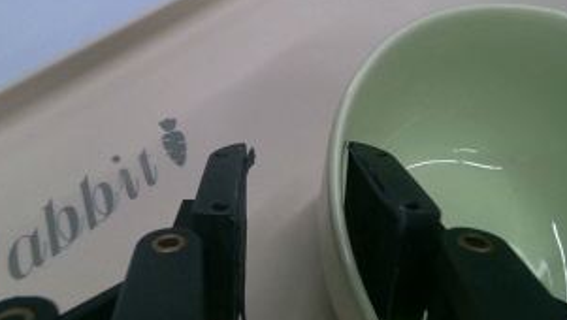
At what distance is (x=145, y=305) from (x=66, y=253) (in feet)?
0.281

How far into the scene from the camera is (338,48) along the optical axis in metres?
0.185

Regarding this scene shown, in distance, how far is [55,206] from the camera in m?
0.131

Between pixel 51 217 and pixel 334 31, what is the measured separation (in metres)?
0.140

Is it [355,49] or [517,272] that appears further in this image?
[355,49]

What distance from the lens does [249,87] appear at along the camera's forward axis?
0.167m

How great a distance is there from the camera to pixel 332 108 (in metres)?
0.171

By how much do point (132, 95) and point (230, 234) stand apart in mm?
100

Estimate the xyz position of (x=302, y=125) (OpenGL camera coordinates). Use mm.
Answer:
(7, 14, -164)

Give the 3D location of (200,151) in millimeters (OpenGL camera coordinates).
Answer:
(-31, 3, -150)

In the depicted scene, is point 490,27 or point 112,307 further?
point 490,27

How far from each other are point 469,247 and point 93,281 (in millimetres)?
108

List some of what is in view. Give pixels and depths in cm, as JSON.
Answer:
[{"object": "pale green bowl", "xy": [517, 117], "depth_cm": 14.5}, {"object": "beige tray", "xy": [46, 117], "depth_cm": 14.3}]

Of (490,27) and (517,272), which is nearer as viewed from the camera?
(517,272)

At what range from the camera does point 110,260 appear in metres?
0.127

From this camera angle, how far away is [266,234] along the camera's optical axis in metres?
0.142

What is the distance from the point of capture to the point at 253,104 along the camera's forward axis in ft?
0.537

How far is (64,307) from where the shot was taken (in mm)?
119
